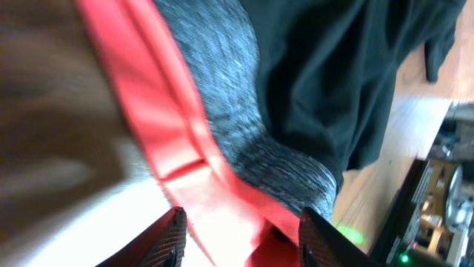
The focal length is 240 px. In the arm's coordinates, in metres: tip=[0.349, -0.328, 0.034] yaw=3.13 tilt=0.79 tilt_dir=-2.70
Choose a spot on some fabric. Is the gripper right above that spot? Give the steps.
Fabric: pixel (316, 33)
Where the gripper would land: (183, 190)
Offset right in the image ≈ 0.095 m
Offset up in the image ≈ 0.093 m
Image right, in the arm's axes = (cos(yaw), sin(yaw)) = (cos(3.13), sin(3.13)) = (-1.000, 0.012)
Image up, in the arm's axes = (-sin(yaw), cos(yaw)) = (-0.012, -1.000)
Move = offset right × image right + offset up × image up = 0.095 × (-1.000, 0.012) + 0.093 × (-0.012, -1.000) = (-0.096, -0.092) m
Target = tip + move = (0.349, -0.328) + (-0.096, -0.092) = (0.253, -0.420) m
Distance to move = √((-0.096)² + (-0.092)²) = 0.133 m
Lined up (within 0.02 m)? 0.133 ≥ 0.02, so no
